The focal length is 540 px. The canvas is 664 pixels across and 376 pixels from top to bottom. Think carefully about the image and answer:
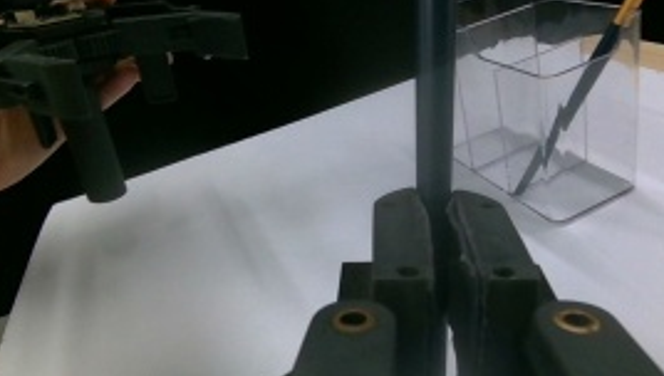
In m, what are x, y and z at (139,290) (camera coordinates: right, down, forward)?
(-0.116, 0.063, 0.340)

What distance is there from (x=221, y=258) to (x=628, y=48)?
0.847ft

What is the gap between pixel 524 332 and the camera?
71 mm

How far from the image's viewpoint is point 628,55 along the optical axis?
0.250 meters

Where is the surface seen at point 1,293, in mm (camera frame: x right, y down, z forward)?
(-474, 153, 824)

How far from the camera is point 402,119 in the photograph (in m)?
0.461

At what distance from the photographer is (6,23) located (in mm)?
291

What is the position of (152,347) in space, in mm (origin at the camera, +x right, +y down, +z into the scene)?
(-92, 83, 289)

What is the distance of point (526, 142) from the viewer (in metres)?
0.271

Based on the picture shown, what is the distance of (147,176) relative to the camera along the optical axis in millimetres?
507

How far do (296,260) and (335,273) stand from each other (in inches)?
1.23

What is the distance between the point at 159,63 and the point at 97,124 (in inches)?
2.09

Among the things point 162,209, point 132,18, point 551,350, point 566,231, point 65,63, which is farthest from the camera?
point 162,209

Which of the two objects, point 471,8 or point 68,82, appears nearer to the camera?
point 68,82

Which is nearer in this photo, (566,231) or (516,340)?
(516,340)

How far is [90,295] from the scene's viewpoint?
351 millimetres

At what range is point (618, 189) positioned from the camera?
0.281 meters

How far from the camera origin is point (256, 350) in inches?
10.38

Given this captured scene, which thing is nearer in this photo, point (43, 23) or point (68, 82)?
point (68, 82)

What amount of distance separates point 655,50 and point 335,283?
1.354ft

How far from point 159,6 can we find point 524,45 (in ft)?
0.704

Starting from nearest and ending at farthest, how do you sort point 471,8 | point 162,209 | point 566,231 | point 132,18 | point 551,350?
point 551,350 < point 566,231 < point 132,18 < point 471,8 < point 162,209

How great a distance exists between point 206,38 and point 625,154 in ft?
0.773
